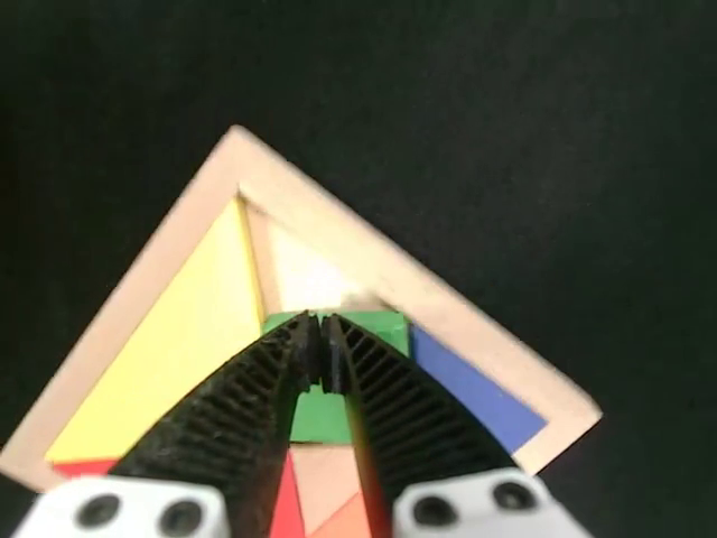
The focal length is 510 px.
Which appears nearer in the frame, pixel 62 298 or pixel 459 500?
pixel 459 500

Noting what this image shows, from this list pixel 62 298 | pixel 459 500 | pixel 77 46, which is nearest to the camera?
pixel 459 500

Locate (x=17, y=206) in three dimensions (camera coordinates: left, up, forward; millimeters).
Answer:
(86, 14, 131)

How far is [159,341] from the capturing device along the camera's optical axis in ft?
0.457

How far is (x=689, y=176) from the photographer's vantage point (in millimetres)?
130

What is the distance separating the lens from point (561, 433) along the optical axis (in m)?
0.149

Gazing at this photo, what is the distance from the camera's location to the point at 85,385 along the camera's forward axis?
142mm

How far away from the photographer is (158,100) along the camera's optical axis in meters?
0.123

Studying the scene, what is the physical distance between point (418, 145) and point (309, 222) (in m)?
0.034

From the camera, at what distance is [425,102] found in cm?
12.5

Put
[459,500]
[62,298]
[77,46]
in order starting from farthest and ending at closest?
1. [62,298]
2. [77,46]
3. [459,500]

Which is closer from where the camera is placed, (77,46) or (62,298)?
(77,46)

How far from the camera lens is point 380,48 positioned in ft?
0.397

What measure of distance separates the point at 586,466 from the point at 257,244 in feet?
0.401

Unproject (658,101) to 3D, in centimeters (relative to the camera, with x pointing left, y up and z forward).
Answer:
(-7.5, 3.9, 12.4)

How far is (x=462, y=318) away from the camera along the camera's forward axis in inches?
5.45

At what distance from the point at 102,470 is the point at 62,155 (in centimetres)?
9.1

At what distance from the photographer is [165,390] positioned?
0.473 feet

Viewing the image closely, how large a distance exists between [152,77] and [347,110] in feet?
0.154

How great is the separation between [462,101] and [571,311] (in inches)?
2.57

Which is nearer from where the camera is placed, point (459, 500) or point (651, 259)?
point (459, 500)

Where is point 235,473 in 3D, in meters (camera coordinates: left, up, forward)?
(0.019, -0.034, 0.083)

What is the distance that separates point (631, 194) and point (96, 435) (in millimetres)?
161
